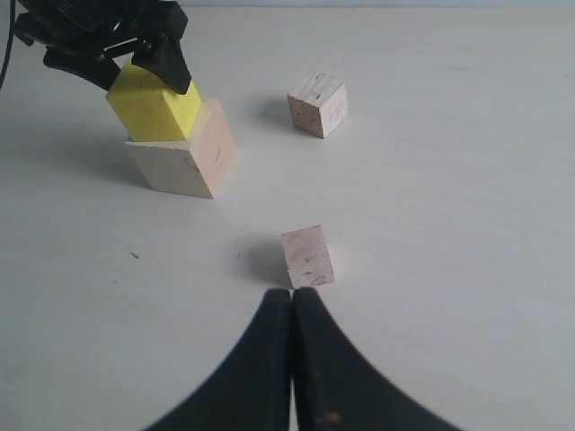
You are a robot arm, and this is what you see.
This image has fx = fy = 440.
**Question:** how much distance between gripper fingers and the large pale wooden cube seen at (x=190, y=162)
1) 0.574 meters
2) 0.924 meters
3) 0.357 meters
4) 1.488 meters
**Answer:** 3)

**Question:** What move do the gripper fingers need, in their own frame, to reach the yellow cube seen at (x=154, y=107)?
1) left by 0.121 meters, up by 0.008 meters and forward by 0.323 meters
2) right by 0.121 meters, up by 0.008 meters and forward by 0.323 meters
**Answer:** 1)

